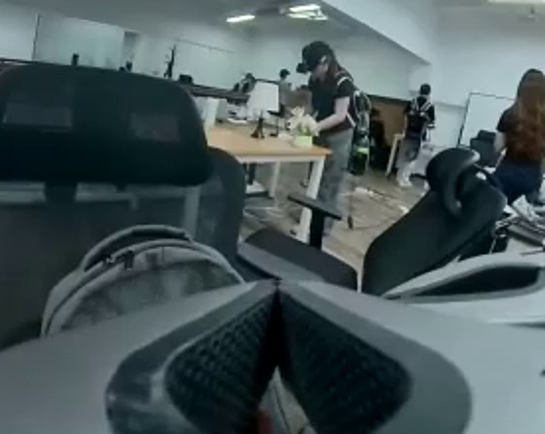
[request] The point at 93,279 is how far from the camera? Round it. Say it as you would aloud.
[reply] Thirteen inches
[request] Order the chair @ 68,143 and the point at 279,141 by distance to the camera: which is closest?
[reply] The chair @ 68,143
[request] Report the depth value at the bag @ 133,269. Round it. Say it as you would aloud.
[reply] Fourteen inches
